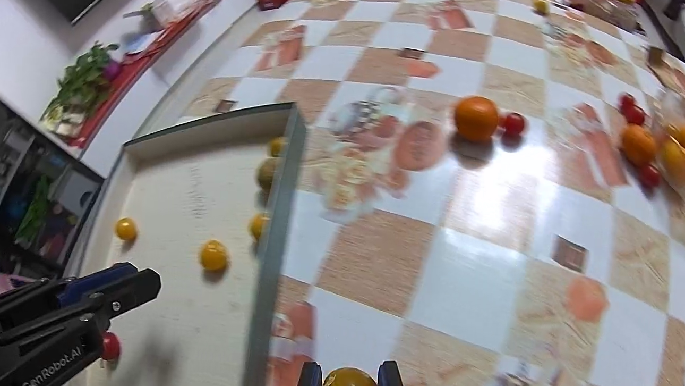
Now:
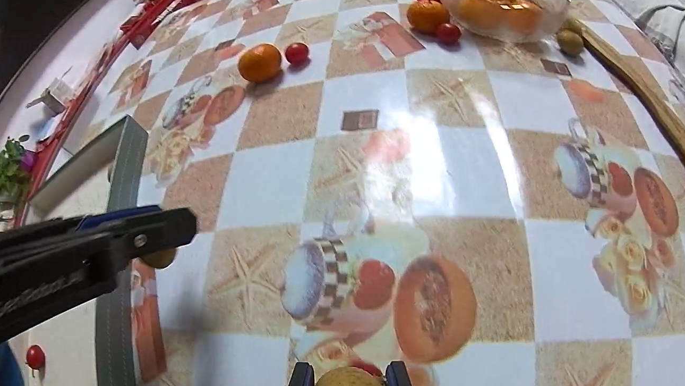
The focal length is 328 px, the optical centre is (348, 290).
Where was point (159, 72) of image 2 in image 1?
[319, 47]
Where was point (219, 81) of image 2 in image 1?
[410, 105]
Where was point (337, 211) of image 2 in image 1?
[534, 354]
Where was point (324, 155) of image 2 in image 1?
[532, 282]
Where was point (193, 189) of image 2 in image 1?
[379, 248]
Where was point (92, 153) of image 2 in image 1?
[231, 124]
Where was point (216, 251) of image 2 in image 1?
[404, 344]
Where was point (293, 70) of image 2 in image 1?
[505, 143]
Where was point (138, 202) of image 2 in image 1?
[295, 224]
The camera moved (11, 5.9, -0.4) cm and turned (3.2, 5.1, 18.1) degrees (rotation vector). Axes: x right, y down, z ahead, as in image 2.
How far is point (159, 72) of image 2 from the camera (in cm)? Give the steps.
Same point in image 1: (319, 47)
Lens distortion: too large to triangulate
Depth by eye ≈ 30.8 cm
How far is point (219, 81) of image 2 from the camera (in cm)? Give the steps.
Same point in image 1: (410, 105)
Lens distortion: too large to triangulate
Depth by eye ≈ 25.8 cm
